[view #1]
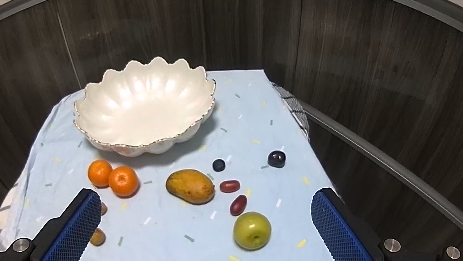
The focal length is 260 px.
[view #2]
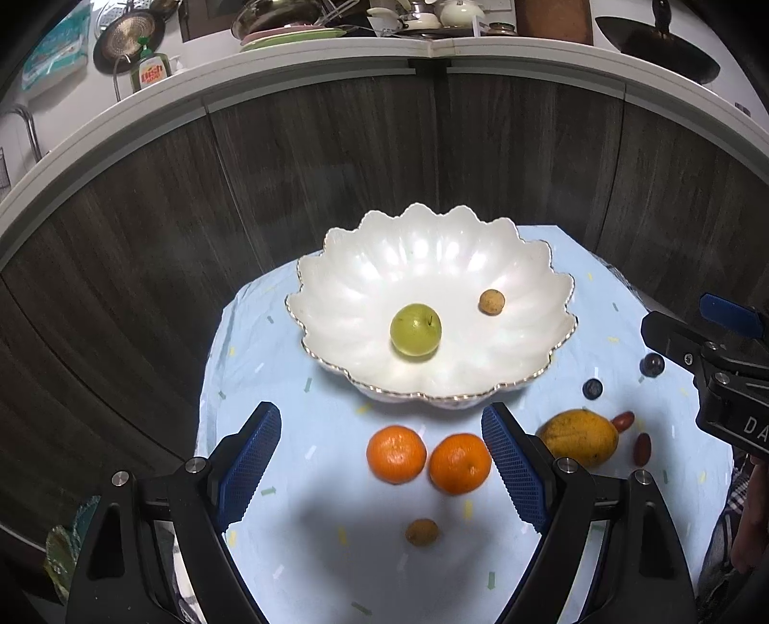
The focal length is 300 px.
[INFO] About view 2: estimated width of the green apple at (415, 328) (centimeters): 4.7
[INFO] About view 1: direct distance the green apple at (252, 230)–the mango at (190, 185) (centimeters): 11.2
